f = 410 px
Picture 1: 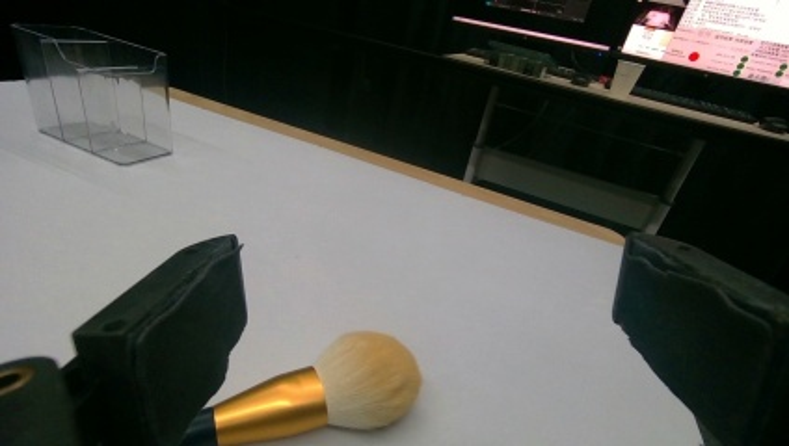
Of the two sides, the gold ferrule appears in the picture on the left.
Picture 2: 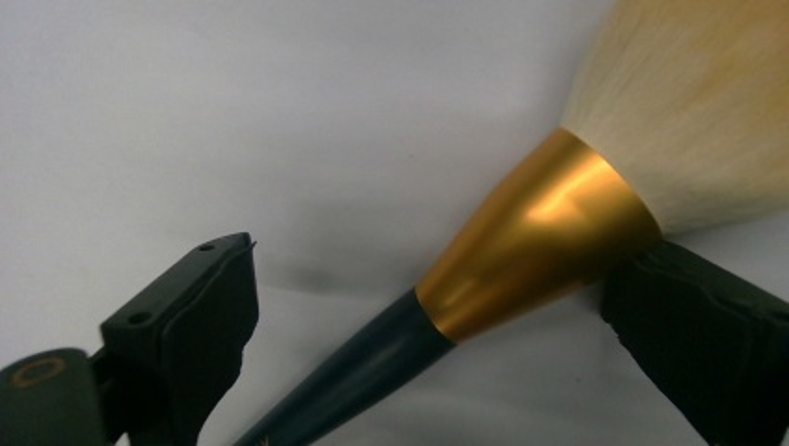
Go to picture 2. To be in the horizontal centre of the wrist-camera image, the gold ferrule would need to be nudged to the left.
